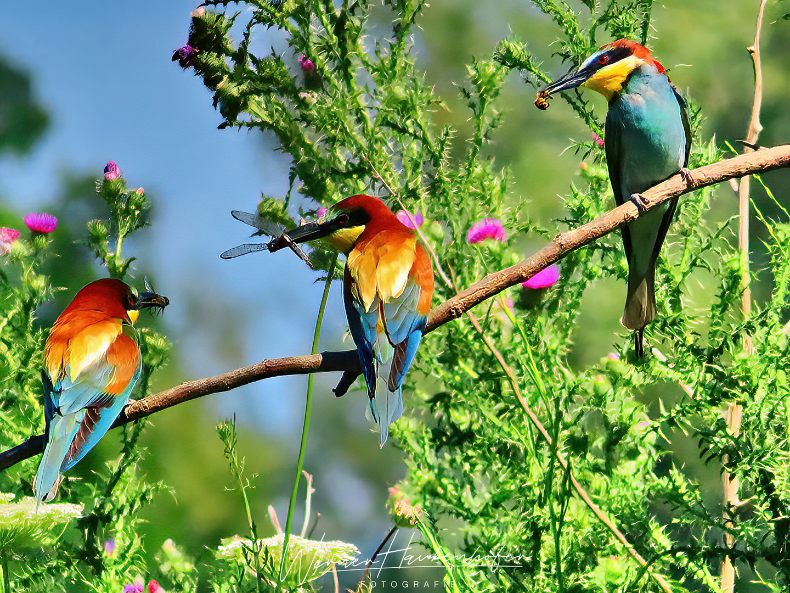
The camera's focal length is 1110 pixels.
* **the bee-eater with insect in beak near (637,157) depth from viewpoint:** 785 mm
